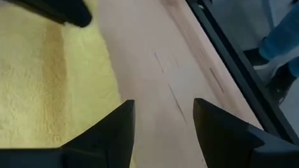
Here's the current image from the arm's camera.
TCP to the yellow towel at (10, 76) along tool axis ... 2.1 inches.
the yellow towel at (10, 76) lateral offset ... Left by 4.6 inches.
